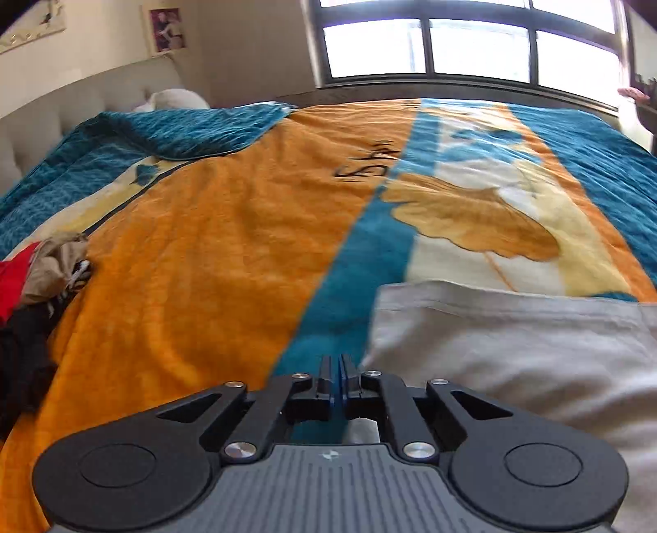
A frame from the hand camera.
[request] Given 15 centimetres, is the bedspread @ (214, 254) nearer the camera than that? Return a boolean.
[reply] False
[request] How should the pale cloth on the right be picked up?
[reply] Pinch an edge or fold of the cloth and lift gently, taking care not to grab the blanket beneath it.
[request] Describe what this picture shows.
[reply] A gripper is in front of a bed with a colorful orange and blue blanket, with a pale cloth on the right, some bunched dark and red fabric on the left, and a window behind.
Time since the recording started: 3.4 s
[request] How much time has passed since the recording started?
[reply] 3.4 seconds
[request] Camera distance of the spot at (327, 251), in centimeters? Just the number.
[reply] 28.1
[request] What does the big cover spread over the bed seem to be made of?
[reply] It seems to be made of soft, plush fabric.
